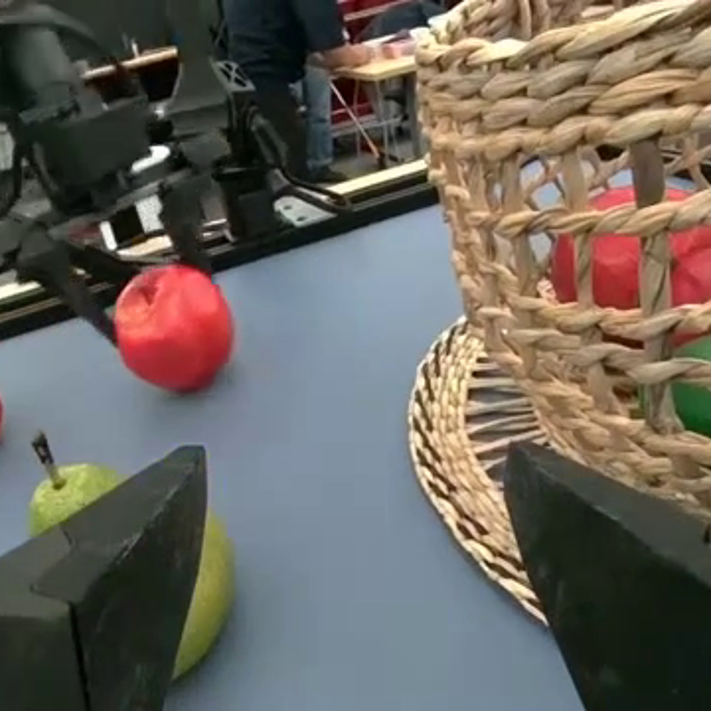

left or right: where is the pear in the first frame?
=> Left
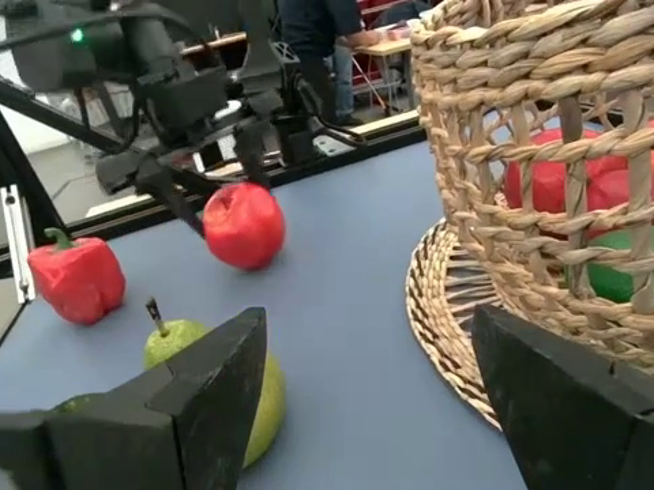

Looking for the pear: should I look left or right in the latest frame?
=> Left
